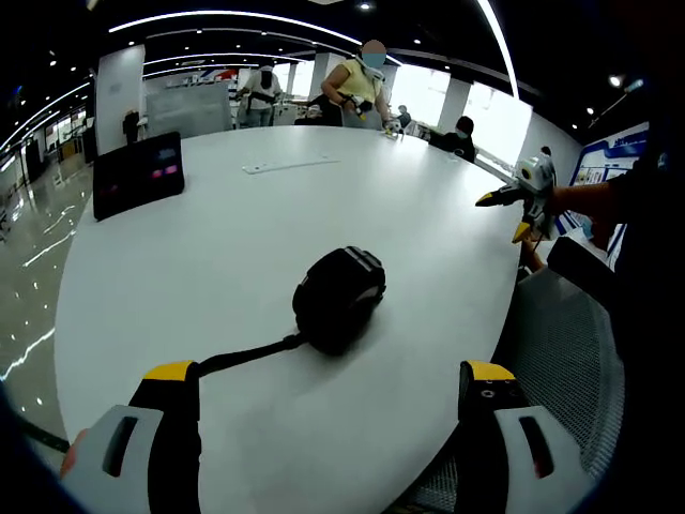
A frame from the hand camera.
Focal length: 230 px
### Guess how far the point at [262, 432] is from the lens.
Approx. 14.3 centimetres

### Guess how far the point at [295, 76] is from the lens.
Approx. 489.9 centimetres

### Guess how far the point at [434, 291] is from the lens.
Approx. 30.5 centimetres

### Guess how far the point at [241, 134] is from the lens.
Approx. 85.5 centimetres

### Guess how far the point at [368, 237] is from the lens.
Approx. 37.8 centimetres

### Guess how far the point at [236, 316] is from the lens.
Approx. 22.3 centimetres

